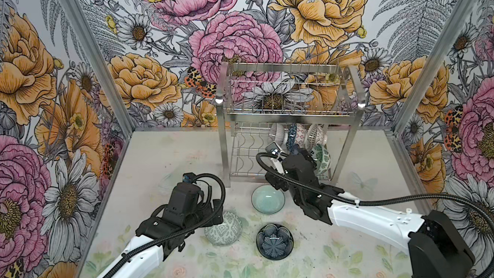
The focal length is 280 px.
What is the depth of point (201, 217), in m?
0.725
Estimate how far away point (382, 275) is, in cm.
84.7
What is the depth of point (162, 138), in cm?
119.2
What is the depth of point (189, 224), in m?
0.658
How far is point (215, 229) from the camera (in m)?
0.916
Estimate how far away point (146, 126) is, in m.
1.256
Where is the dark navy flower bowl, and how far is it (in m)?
(274, 241), 0.898 m
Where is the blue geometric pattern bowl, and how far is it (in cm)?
(292, 130), 114.4 cm
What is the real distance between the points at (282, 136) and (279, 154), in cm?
36.9
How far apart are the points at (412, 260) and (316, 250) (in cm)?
44.9
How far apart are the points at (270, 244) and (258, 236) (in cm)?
5.9
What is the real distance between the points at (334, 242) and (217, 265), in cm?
37.8
